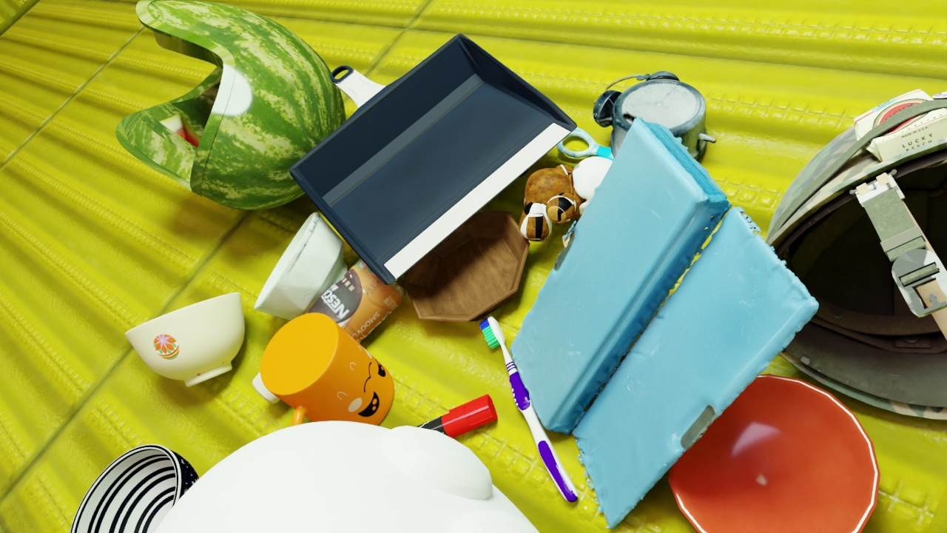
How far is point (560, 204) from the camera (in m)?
0.585
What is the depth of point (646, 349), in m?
0.439
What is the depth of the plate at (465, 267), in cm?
65.1
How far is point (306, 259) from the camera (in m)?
0.674
